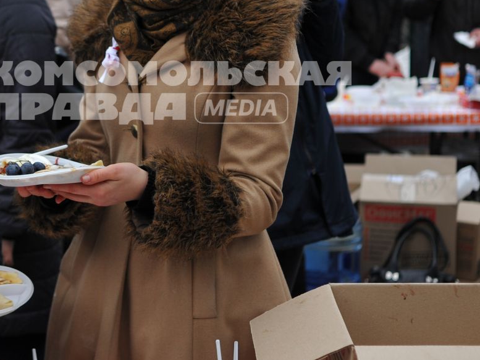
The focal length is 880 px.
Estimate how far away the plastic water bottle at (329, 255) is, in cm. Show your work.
Edge pixels: (357, 220), (357, 282)
Real span ≈ 32.4 cm
Span in the image = 282 − 220 = 62 px
Depth = focal length × real span / span in the image = 880 × 32.4 / 62 = 459.9 cm
